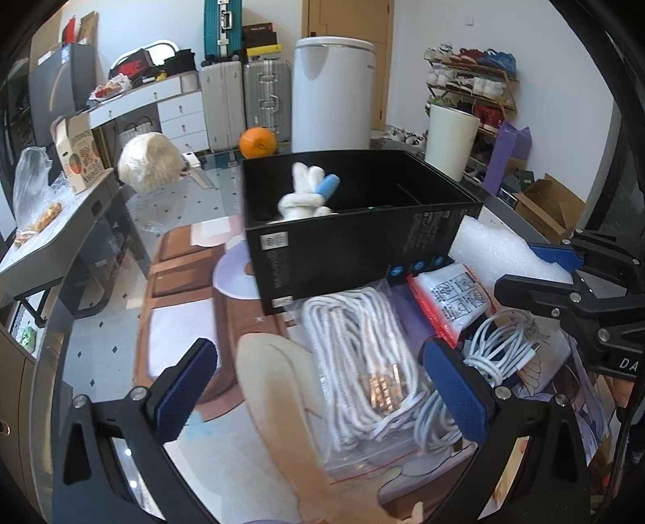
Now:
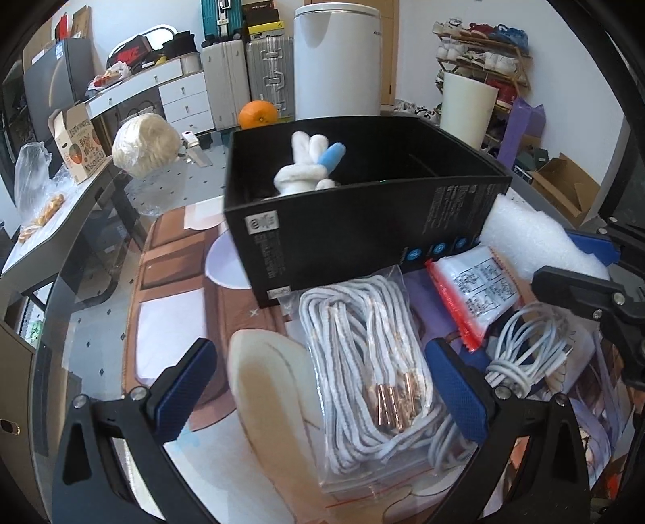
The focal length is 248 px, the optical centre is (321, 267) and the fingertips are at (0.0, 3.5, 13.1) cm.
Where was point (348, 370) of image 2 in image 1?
[346, 361]
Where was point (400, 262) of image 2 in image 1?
[386, 276]
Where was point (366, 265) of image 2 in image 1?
[356, 278]
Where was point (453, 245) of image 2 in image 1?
[431, 262]
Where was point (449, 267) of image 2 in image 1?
[427, 281]
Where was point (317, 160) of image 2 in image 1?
[315, 189]
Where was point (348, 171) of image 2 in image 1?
[342, 198]
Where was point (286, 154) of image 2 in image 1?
[286, 182]
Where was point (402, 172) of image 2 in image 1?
[390, 200]
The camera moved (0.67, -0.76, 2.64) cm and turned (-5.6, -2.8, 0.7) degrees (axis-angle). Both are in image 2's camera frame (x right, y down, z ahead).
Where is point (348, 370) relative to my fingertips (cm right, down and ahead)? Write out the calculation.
Match in image 1: (346, 361)
Lens distortion: small
With the camera's turn undone = (346, 361) rotated by (5.6, 2.8, -0.7) degrees = (358, 334)
Parallax in y = 334 - 370 = -36 px
Pixels from centre = 334 - 267 = 67 px
Depth = (focal length * move down - pixels from centre * move ahead) / parallax = (248 * (-0.76) - 67 * 2.64) / (-36) = (-188.48 - 176.88) / (-36) = -365.36 / (-36) = 10.1 cm
Right of the camera: about 1.2 cm
Down from the camera: about 4.4 cm
From the fingertips = (right, down, depth) - fingertips = (1.2, 4.4, 10.1) - (0.0, 3.5, 13.1) = (1.2, 0.9, -3.0) cm
Between the fingers? maybe
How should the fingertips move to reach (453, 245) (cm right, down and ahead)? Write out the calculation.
Match in image 1: (431, 262)
Lens distortion: too large to triangulate
Estimated depth: about 15.7 cm
Right of the camera: about 9.3 cm
Down from the camera: about -1.6 cm
From the fingertips = (right, down, depth) - fingertips = (9.3, -1.6, 15.7) - (0.0, 3.5, 13.1) = (9.3, -5.1, 2.6) cm
Between the fingers? no
